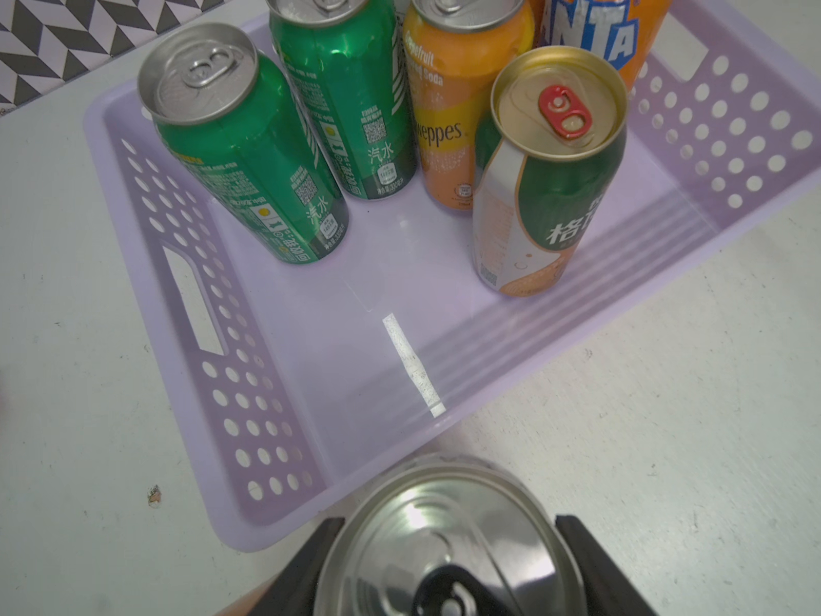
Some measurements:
the depth move for the orange can near 464,37 to reach the lavender basket near 327,362, relative to the camera, is farther
Moving the lavender basket near 327,362 over to the orange can near 464,37 requires a horizontal shift in the frame to the right.
Toward the green can near 214,91, the lavender basket near 327,362 must move in the image in this vertical direction: up.
Vertical direction in the photo, the lavender basket near 327,362 to the green-and-gold can near 553,129: up.
The photo shows the green can near 214,91, relative to the green-and-gold can near 553,129, on the left.
The vertical direction in the picture that takes the lavender basket near 327,362 to the orange can near 464,37 is up.
Relative to the green can near 214,91, the lavender basket near 327,362 in camera depth is farther.
the green-and-gold can near 553,129 is the destination; in depth from the camera, the lavender basket near 327,362 goes closer
